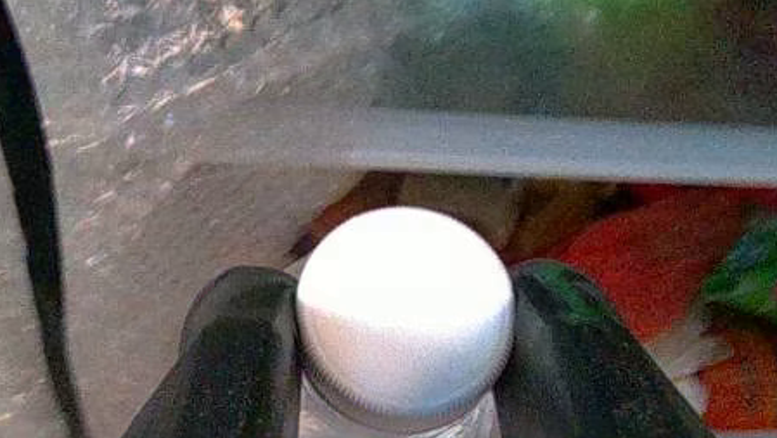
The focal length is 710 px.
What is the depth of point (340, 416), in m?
0.098
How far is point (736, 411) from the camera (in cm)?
48.1
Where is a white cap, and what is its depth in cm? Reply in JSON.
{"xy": [402, 289], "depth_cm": 8.9}
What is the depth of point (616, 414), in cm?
6.5
